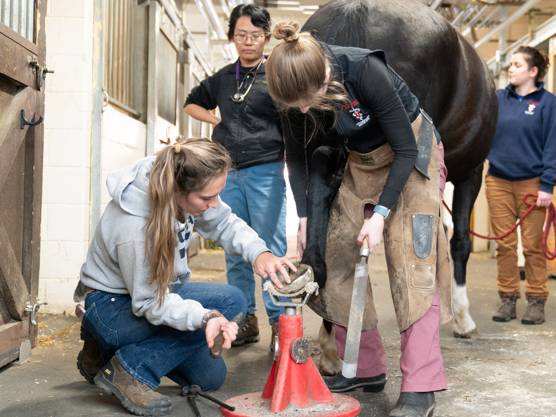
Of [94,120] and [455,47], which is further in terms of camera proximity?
[94,120]

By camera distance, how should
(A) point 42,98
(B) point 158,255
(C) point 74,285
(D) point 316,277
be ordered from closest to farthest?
(B) point 158,255
(D) point 316,277
(A) point 42,98
(C) point 74,285

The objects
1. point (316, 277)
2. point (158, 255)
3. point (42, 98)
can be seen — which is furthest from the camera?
point (42, 98)

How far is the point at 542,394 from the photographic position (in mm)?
1901

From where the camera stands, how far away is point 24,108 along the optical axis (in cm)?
218

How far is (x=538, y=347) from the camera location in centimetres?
260

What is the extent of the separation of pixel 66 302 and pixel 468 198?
215cm

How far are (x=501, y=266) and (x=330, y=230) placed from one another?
6.04ft

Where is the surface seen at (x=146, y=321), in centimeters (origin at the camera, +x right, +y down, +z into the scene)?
(-39, 33, 175)

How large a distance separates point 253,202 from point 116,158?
1373 mm

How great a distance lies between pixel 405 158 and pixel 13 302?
60.0 inches

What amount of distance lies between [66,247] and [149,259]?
1.60m

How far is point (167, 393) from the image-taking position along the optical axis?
6.16 feet

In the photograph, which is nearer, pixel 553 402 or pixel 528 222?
pixel 553 402

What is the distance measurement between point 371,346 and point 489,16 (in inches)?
209

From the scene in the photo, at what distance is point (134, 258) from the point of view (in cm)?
161

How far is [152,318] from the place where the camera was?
1634mm

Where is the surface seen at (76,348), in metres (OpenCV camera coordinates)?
(-0.85, 0.59, 2.51)

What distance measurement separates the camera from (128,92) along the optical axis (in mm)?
4089

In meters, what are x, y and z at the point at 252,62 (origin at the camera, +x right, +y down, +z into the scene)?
(-0.12, -0.67, 2.67)

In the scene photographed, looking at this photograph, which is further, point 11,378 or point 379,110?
point 11,378

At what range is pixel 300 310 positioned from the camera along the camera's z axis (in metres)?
1.72

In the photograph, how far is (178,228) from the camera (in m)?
1.74
